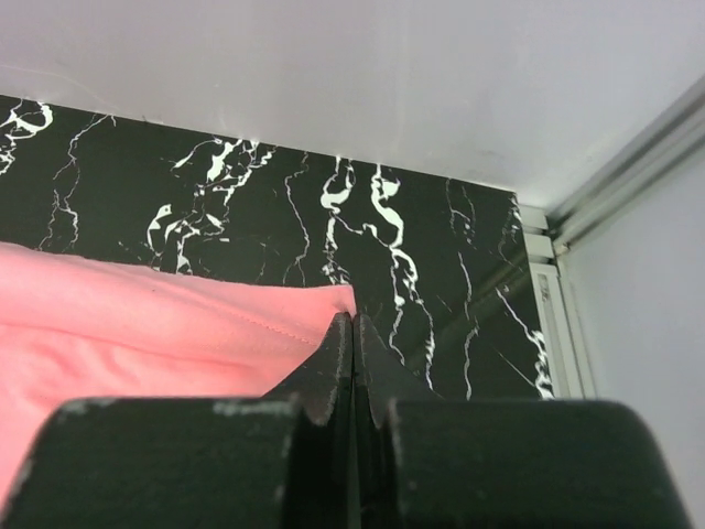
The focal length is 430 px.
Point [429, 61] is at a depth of 27 cm.
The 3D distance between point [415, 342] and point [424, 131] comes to 16 cm.
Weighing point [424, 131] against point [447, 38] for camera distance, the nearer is point [447, 38].
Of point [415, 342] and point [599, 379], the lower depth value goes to point [415, 342].
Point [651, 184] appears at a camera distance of 32 cm.
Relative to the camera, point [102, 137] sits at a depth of 30 cm.
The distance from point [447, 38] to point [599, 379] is 28 cm.
